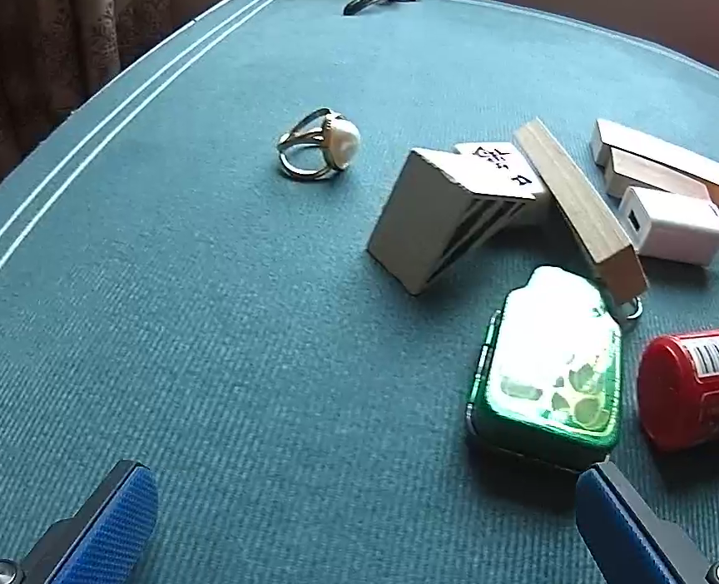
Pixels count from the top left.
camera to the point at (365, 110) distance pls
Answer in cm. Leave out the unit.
27.0
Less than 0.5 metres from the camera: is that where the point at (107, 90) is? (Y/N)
Y
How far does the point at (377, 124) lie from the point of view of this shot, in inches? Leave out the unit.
10.2
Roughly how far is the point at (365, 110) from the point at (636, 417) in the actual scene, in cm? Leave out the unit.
20.7
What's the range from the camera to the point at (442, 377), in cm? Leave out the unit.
15.1
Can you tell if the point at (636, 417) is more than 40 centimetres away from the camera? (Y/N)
N
